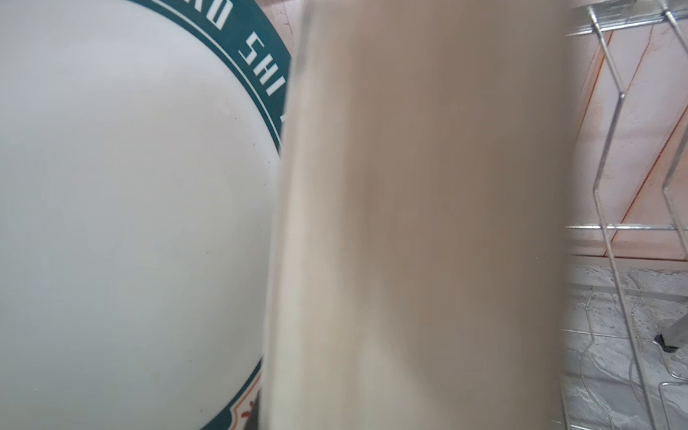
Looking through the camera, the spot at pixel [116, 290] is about 10.2 cm away.
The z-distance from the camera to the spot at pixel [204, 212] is 13.4 cm.
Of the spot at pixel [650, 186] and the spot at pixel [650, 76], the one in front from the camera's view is the spot at pixel [650, 76].
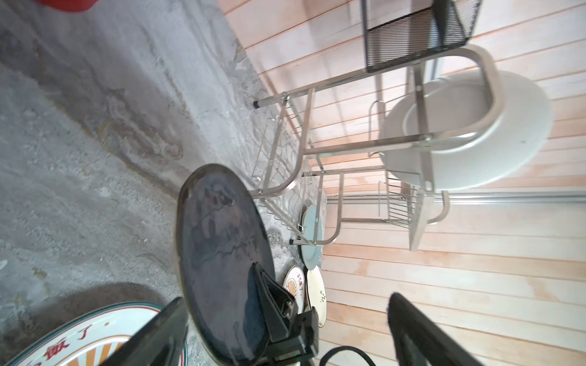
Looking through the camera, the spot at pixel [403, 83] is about 51.3 cm away.
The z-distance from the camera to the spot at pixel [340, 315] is 87.1 cm.
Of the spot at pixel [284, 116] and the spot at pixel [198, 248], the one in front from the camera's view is the spot at pixel [198, 248].
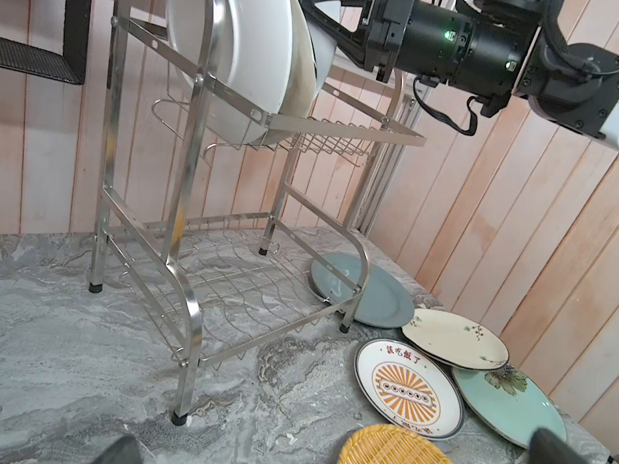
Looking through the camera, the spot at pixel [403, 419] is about 53.3 cm away.
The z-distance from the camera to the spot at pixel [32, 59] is 44.4 cm.
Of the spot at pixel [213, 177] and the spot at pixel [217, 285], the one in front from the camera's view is the spot at pixel [217, 285].
